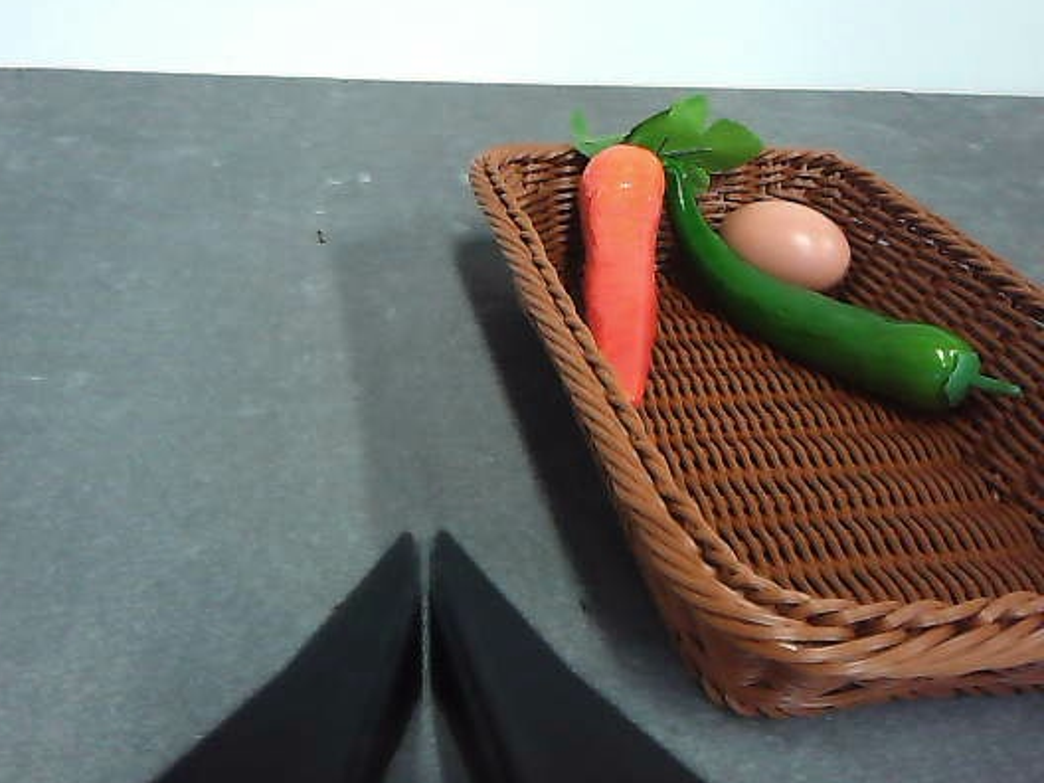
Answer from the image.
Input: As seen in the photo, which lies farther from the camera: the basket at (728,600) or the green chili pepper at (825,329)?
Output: green chili pepper
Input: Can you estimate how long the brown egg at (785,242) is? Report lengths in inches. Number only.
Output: 2
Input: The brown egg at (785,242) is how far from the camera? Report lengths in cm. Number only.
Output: 41
